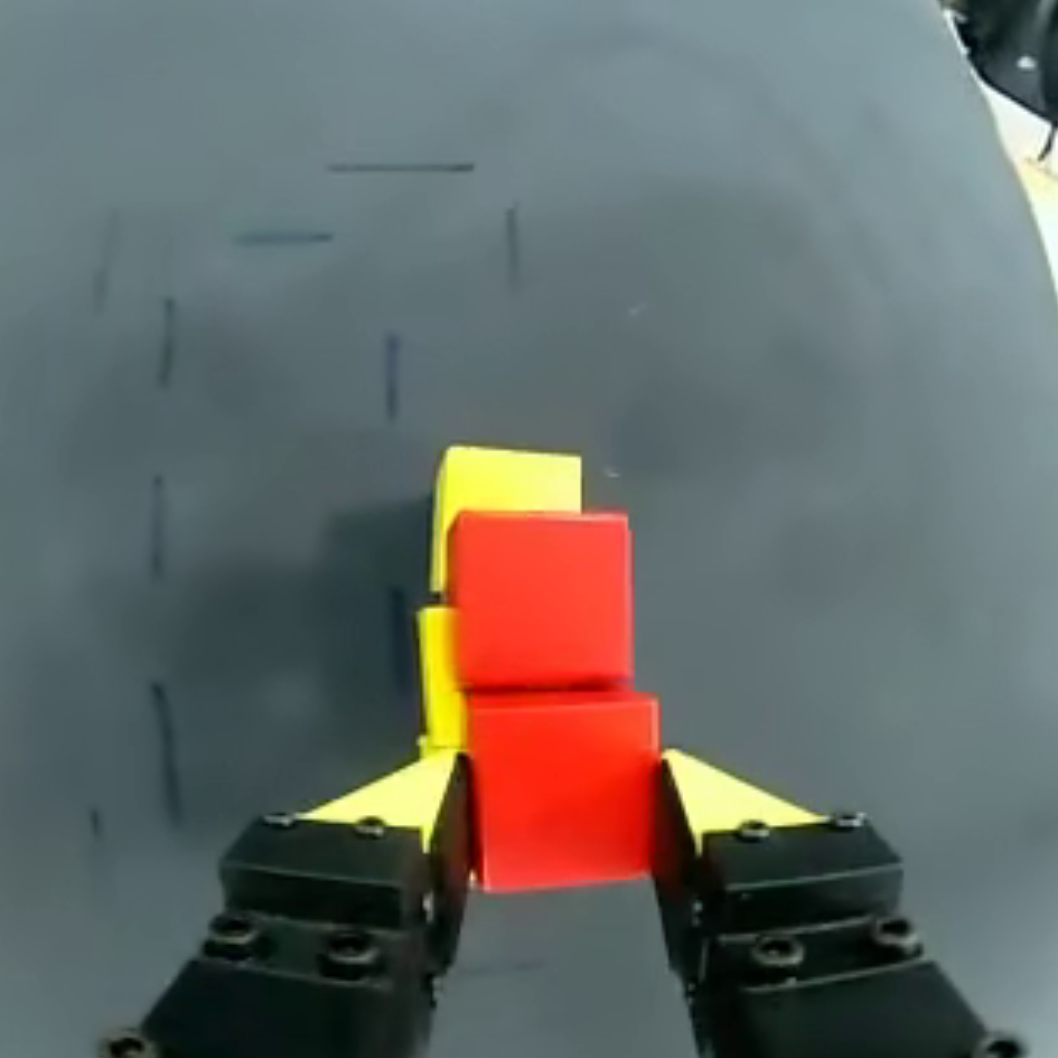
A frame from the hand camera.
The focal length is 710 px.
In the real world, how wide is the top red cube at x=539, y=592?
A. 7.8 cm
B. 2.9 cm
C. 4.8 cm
B. 2.9 cm
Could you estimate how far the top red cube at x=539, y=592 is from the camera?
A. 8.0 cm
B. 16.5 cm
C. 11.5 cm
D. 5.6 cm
C. 11.5 cm
